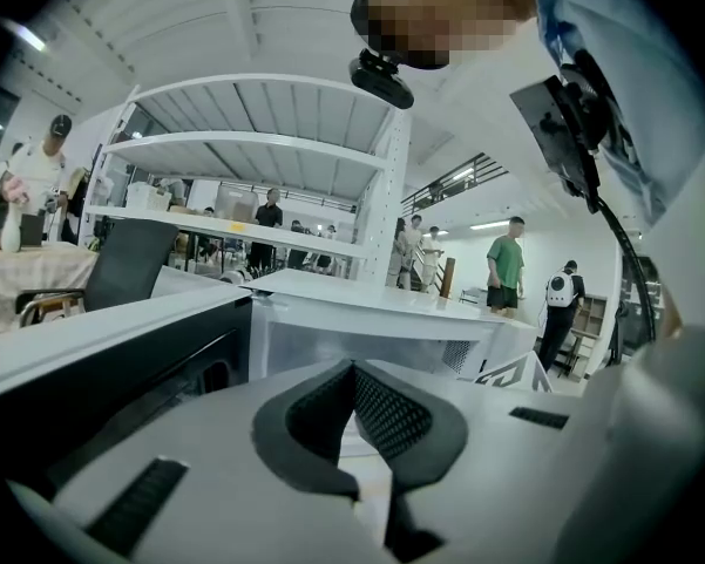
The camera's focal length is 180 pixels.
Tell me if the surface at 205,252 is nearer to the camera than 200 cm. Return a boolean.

False

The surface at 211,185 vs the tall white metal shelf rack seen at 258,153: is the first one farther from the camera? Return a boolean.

True

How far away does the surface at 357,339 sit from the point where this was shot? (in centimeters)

It's about 45.0 cm away.

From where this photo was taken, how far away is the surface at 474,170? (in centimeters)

Maybe 309.5 cm.

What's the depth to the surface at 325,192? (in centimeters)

It's 120.6 cm away.

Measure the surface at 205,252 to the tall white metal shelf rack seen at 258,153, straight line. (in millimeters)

Roughly 4236 mm.

